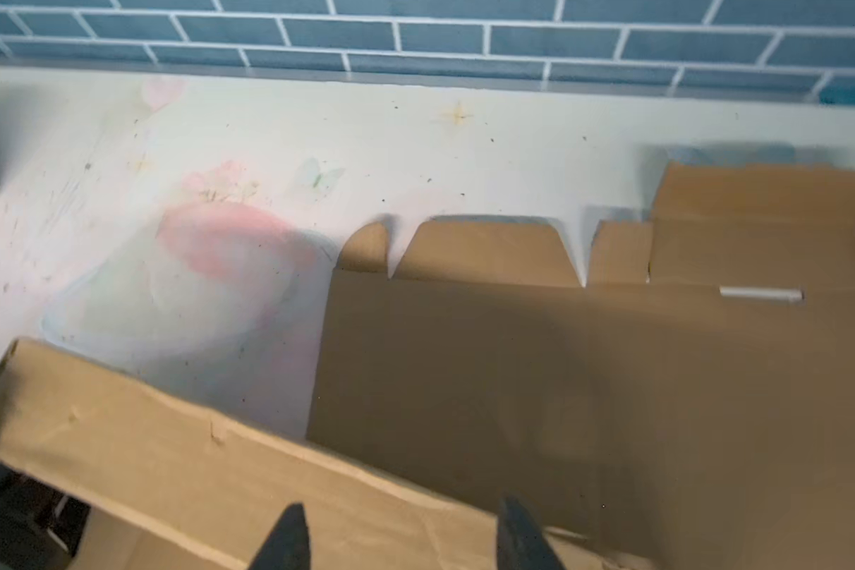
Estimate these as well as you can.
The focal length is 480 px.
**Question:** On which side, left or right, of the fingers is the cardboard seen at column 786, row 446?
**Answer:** right

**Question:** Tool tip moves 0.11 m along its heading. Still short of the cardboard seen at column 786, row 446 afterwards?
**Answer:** yes

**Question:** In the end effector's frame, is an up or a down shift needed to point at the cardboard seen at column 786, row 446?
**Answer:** down

